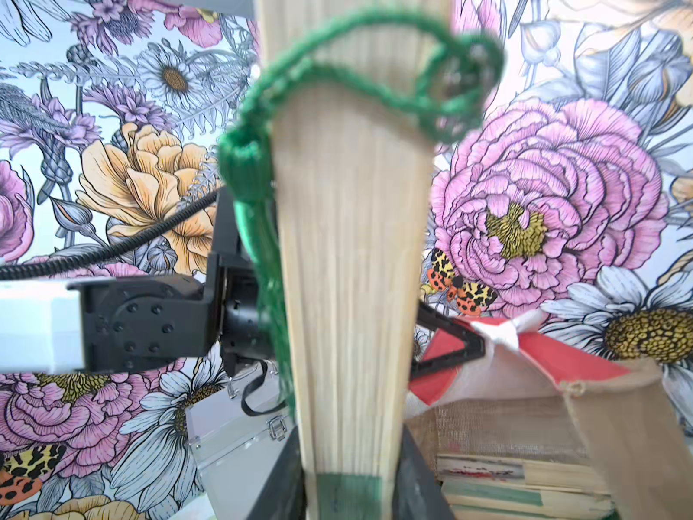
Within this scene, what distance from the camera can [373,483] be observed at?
6.7 centimetres

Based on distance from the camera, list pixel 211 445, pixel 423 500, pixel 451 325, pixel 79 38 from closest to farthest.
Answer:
pixel 423 500 < pixel 451 325 < pixel 211 445 < pixel 79 38

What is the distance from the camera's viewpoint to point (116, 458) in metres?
0.528

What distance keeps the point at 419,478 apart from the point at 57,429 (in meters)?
0.697

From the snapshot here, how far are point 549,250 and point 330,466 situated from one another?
52.5 cm

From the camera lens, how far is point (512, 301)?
53.1cm

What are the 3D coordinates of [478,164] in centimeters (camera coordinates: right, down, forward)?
(23.2, -15.5, 51.4)

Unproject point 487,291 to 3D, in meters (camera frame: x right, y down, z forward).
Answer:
(0.275, 0.059, 0.563)

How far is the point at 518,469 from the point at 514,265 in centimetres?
29.9

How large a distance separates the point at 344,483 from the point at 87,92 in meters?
0.778

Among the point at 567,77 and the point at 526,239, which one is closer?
the point at 567,77

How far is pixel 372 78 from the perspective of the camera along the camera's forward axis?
0.043 meters

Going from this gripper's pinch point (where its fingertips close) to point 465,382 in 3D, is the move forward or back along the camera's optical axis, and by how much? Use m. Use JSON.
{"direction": "forward", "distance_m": 0.142}

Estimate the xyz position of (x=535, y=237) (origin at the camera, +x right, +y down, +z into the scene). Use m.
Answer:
(0.312, -0.034, 0.477)

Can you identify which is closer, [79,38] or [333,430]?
[333,430]

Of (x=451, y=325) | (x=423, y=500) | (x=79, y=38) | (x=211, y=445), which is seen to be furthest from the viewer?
(x=79, y=38)

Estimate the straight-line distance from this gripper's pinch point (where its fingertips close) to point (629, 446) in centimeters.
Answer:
22.2

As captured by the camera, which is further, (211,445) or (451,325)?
(211,445)

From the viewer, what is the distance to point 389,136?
45mm

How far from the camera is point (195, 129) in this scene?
0.670m

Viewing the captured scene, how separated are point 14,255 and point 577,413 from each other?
76.6cm

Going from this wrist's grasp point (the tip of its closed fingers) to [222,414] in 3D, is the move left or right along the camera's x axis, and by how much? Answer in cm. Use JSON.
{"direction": "left", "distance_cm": 21.0}

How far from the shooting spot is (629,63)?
35.6cm

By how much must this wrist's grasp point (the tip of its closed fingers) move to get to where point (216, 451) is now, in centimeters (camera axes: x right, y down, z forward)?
(-20.2, 22.1, 34.9)

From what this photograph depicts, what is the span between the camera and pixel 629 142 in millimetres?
371

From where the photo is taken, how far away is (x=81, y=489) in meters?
0.497

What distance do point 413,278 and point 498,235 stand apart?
53.8 centimetres
